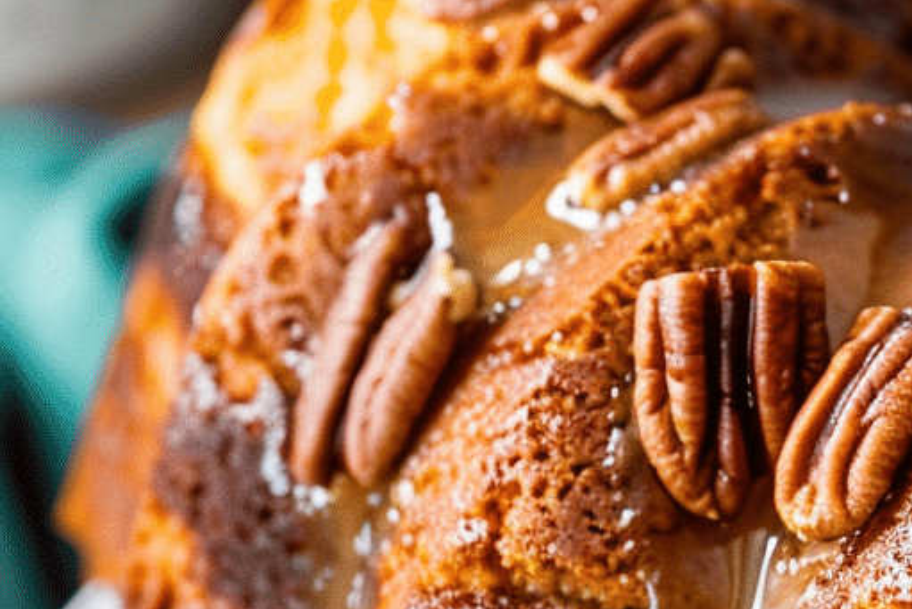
Query: How far back from the lens is the pecan half @ [347, 342]?
A. 0.230 metres
B. 0.643 metres
C. 0.384 metres
Result: C
Query: Looking at this photo, what's the depth of the point at [557, 65]?
A. 0.395 metres
B. 0.667 metres
Result: A
Query: Find the depth of the point at [902, 200].
A. 0.203 metres
B. 1.426 metres
C. 0.389 metres
D. 0.745 metres
Result: C
Query: What's the length of the vector from the point at [322, 454] to the pecan half @ [347, 342]?
Result: 0.012 metres
Query: what is distance of the point at [438, 309] to the camera
A. 0.378 metres
B. 0.886 metres
C. 0.579 metres
Result: A
Query: What's the z-distance of the point at [322, 454] from the camera?
A. 1.885 metres
B. 1.110 metres
C. 0.385 metres
D. 0.654 metres
Result: C
